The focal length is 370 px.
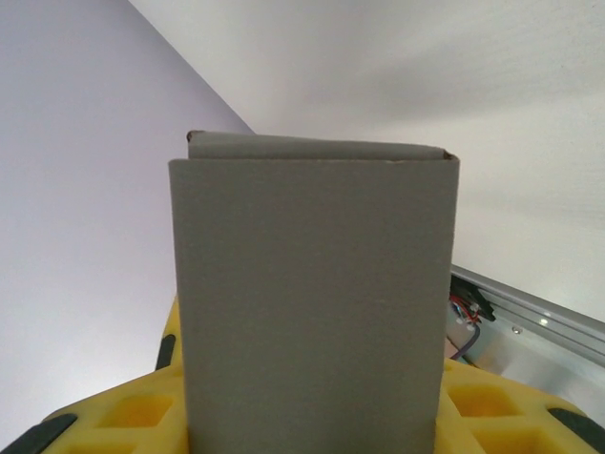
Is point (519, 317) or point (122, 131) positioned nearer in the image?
point (519, 317)

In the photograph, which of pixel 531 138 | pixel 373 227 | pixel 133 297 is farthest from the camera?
pixel 133 297

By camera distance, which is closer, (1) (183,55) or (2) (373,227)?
(2) (373,227)

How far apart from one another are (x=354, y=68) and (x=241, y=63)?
204 millimetres

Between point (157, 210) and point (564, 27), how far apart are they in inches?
26.08

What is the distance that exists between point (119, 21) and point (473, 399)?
73.2cm

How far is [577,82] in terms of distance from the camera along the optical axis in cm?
13.2

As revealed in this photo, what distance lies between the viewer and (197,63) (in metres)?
0.556

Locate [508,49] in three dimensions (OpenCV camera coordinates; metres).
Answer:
(0.080, -0.069, 0.143)

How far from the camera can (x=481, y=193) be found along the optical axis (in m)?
0.243

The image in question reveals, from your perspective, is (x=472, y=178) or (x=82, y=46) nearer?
(x=472, y=178)

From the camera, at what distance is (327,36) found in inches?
9.10

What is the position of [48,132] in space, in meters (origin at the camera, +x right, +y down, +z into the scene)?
(-0.412, -0.154, 0.599)

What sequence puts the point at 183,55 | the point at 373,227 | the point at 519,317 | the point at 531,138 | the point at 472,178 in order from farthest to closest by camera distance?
1. the point at 183,55
2. the point at 519,317
3. the point at 472,178
4. the point at 531,138
5. the point at 373,227

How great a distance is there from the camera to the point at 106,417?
0.063 m

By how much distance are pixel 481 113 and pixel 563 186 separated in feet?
0.175

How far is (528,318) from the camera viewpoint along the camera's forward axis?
36.4 centimetres

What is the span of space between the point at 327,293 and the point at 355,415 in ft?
0.071

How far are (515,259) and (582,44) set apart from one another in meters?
0.196

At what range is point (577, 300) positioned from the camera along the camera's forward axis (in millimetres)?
261

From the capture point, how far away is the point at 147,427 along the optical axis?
0.214 feet

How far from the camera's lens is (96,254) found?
662 mm

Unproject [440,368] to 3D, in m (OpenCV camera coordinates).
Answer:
(0.022, 0.023, 0.060)
